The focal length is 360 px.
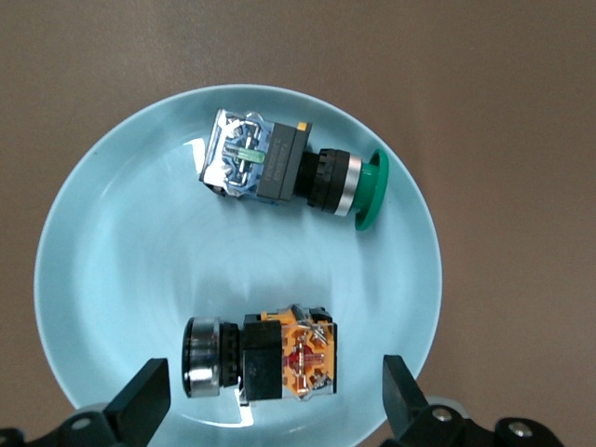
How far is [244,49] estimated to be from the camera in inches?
7.07

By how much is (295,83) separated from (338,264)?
0.095 m

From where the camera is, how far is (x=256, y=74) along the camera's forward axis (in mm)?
181

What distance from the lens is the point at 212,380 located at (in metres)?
0.152

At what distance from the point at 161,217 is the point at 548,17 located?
0.232m

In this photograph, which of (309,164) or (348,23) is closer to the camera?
(309,164)

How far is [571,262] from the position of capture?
20.2 cm

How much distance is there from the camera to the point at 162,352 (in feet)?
0.586

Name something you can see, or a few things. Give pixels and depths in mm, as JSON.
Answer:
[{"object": "orange switch", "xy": [262, 358], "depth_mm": 155}, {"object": "round light-blue plate", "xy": [103, 270], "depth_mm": 173}]

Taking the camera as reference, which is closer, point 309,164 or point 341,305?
point 309,164

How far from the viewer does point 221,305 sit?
182 millimetres

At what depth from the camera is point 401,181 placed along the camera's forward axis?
0.172 m

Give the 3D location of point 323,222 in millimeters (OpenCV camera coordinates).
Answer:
(12, -3, 185)

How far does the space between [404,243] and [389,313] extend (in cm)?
3.8

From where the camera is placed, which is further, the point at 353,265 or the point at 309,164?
the point at 353,265

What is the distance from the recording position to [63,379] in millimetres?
157

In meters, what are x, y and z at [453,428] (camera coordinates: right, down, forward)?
(0.042, 0.055, 0.098)

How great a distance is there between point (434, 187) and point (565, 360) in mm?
126
